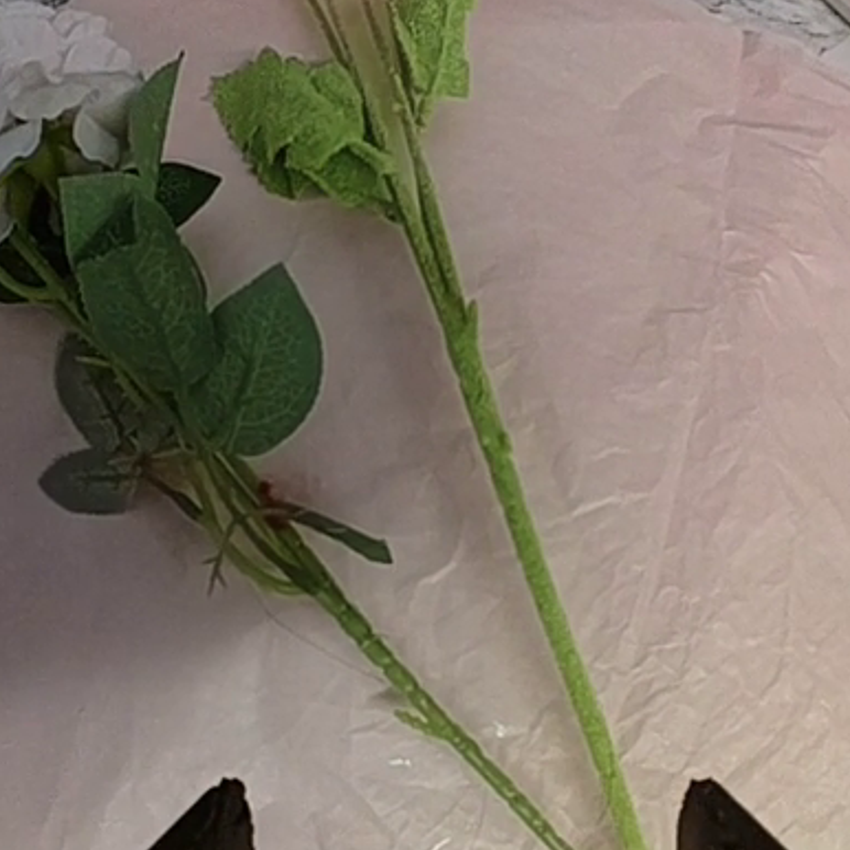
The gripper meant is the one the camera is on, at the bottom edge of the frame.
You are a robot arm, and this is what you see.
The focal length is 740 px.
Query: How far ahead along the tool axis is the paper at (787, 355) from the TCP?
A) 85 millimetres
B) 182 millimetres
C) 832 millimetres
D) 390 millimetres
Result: B)
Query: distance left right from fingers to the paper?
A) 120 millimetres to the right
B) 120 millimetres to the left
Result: A)
